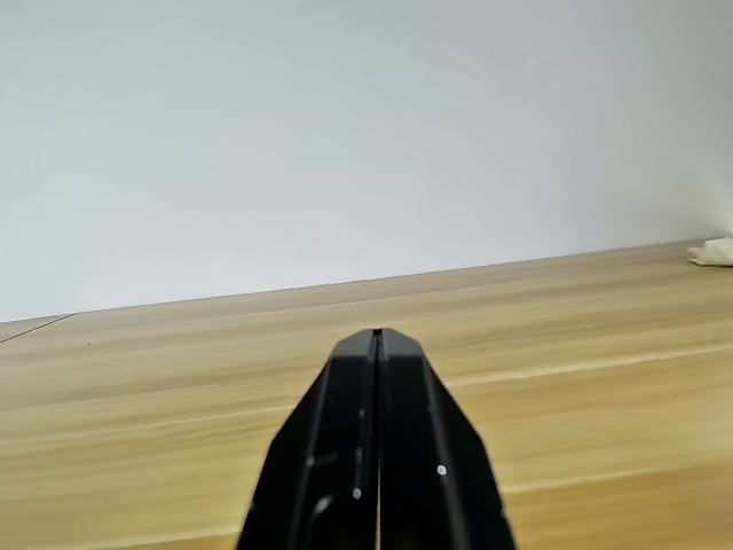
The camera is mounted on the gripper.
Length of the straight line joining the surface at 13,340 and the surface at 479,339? about 720 mm
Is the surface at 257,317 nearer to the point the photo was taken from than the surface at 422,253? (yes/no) yes
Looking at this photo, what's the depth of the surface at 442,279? about 648 mm
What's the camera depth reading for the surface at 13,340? about 553 mm
